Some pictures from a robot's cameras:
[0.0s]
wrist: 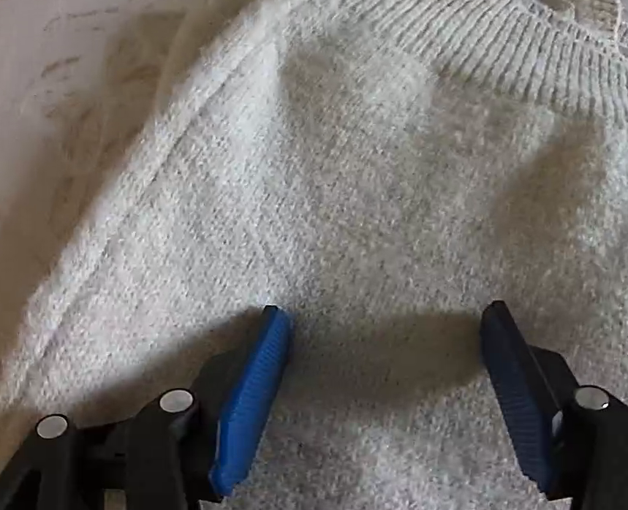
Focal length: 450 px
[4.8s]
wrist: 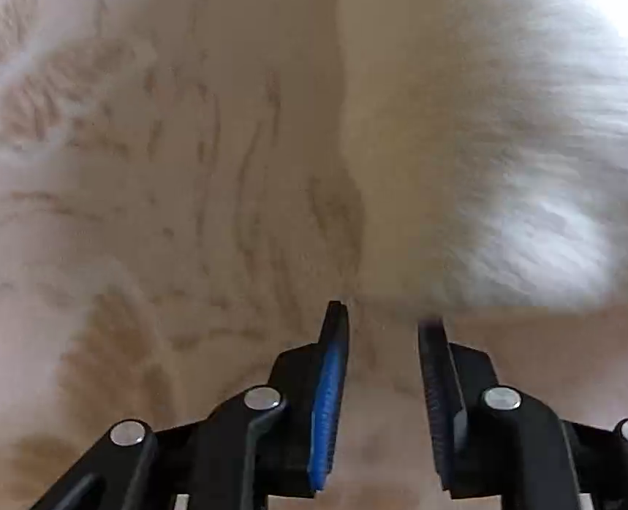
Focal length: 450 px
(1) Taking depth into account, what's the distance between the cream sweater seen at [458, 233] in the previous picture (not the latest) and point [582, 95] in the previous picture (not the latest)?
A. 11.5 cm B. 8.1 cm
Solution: B
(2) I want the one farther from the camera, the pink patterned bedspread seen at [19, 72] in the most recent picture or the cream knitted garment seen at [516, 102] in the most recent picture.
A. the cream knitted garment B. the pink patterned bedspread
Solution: B
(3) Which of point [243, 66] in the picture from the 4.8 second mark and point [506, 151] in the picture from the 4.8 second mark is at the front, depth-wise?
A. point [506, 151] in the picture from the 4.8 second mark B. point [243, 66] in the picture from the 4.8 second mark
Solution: A
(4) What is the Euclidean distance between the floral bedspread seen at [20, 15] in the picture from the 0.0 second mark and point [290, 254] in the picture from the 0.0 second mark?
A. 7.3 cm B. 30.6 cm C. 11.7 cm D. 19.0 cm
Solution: D
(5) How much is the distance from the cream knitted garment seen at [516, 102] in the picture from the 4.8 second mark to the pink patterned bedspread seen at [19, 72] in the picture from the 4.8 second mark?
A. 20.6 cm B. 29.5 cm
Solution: A
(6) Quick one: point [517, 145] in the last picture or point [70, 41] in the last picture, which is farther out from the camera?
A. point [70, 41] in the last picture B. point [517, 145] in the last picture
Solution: A
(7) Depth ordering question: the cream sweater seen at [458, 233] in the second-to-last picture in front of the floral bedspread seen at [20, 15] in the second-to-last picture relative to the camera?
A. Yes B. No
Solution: A
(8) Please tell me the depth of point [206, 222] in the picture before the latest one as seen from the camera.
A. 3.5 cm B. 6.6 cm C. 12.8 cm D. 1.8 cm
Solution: C
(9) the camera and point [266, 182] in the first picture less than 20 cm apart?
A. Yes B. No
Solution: A
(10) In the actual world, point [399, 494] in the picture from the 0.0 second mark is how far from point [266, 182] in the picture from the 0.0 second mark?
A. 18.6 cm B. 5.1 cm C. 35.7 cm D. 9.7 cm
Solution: D
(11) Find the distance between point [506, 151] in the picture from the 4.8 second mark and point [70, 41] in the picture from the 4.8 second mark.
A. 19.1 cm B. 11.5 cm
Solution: A
